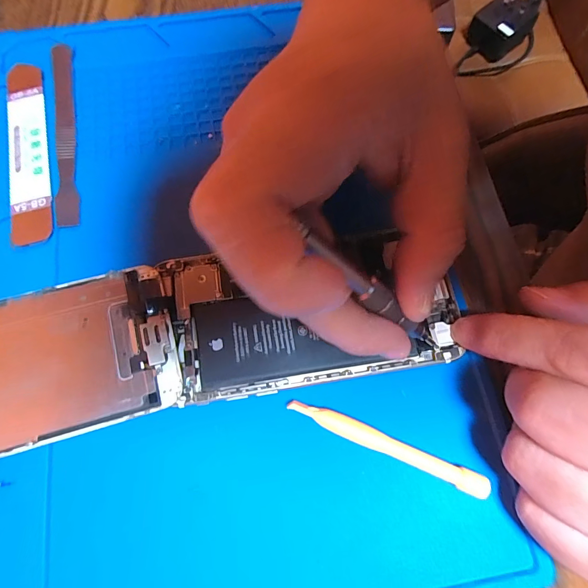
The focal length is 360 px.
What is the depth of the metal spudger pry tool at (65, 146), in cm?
19.6
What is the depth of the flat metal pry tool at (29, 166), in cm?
19.1
